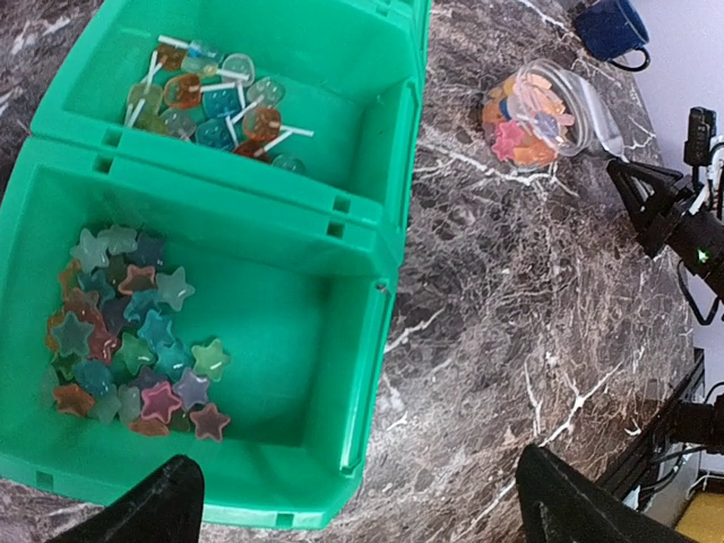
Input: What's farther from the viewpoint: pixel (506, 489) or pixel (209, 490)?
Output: pixel (506, 489)
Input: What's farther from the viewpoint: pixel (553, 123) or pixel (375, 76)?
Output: pixel (553, 123)
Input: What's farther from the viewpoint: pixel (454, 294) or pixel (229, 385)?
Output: pixel (454, 294)
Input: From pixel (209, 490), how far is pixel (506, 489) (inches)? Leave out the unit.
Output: 9.9
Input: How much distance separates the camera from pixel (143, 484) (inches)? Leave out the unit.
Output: 2.8
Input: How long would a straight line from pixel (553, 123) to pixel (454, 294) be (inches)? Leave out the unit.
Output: 6.3
